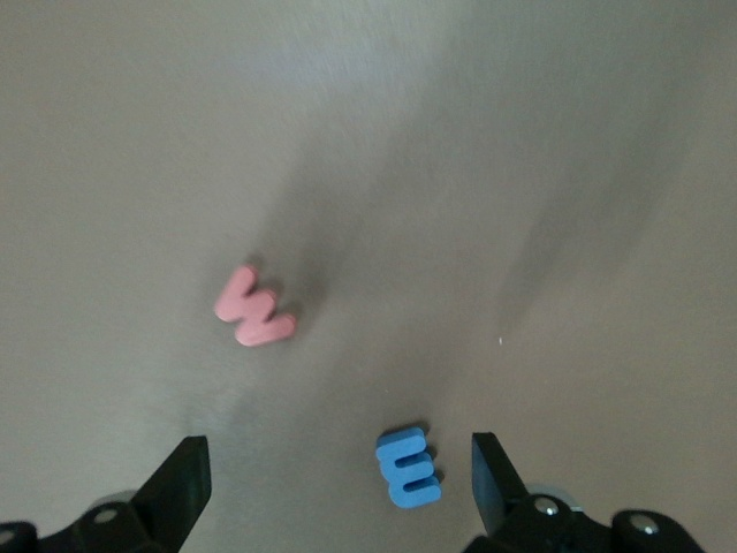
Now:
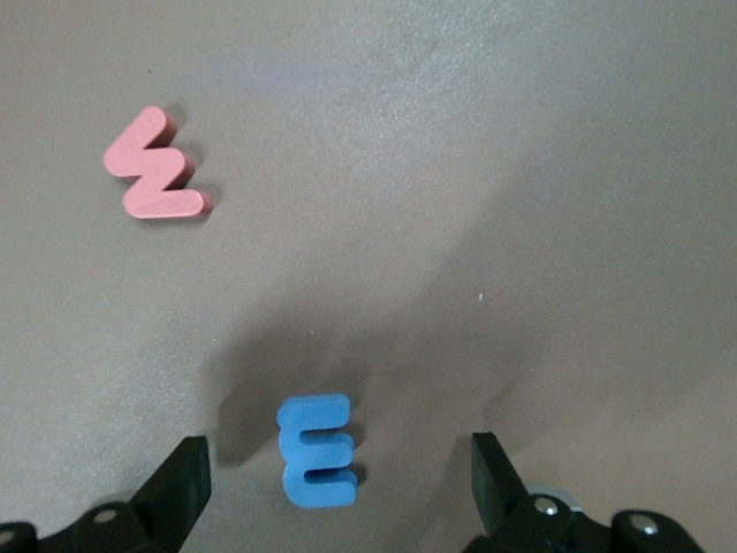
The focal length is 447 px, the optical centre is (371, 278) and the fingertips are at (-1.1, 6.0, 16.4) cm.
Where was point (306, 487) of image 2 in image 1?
[406, 495]
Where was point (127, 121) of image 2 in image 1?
[224, 280]
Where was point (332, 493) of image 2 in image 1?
[424, 495]
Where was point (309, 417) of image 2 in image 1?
[399, 450]
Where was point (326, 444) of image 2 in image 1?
[413, 464]
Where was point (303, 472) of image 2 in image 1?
[402, 486]
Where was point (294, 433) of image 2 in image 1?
[391, 462]
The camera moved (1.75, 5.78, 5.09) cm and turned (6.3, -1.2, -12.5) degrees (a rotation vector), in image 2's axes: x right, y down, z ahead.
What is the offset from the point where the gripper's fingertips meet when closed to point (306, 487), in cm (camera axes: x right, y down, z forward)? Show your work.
Match in image 1: (406, 495)
Lens distortion: small
Without the rotation = (406, 495) rotated by (-6.3, 1.2, 12.5) degrees = (361, 563)
Parallax in y = 563 - 487 = 76 px
Pixels from centre = 563 - 278 = 285 px
Depth = (focal length * move down - pixels from centre * move ahead) / parallax = (447 * 5.78 - 285 * 5.09) / 76 = (2583.66 - 1450.65) / 76 = 1133.01 / 76 = 14.9 cm
Right of the camera = (x - centre x) * depth / focal length = (306 - 371) * 14.9 / 447 = -2.2 cm
Down from the camera = (y - centre y) * depth / focal length = (487 - 278) * 14.9 / 447 = 7.0 cm
Offset = (right, down, depth) - fingertips = (-2.2, 7.0, 14.9) - (-1.1, 6.0, 16.4) = (-1.1, 1.0, -1.5) cm
Is that point where the fingertips would close? yes
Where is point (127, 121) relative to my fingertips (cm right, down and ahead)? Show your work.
Match in image 1: (224, 280)
Lens distortion: small
Without the rotation = (224, 280) rotated by (-6.3, 1.2, 12.5) degrees = (232, 298)
Parallax in y = 298 - 121 = 177 px
Pixels from centre = 298 - 278 = 20 px
Depth = (focal length * move down - pixels from centre * move ahead) / parallax = (447 * 5.78 - 20 * 5.09) / 177 = (2583.66 - 101.8) / 177 = 2481.86 / 177 = 14.0 cm
Right of the camera = (x - centre x) * depth / focal length = (127 - 371) * 14.0 / 447 = -7.6 cm
Down from the camera = (y - centre y) * depth / focal length = (121 - 278) * 14.0 / 447 = -4.9 cm
Offset = (right, down, depth) - fingertips = (-7.6, -4.9, 14.0) - (-1.1, 6.0, 16.4) = (-6.5, -10.9, -2.4) cm
Is that point where the fingertips would close? no
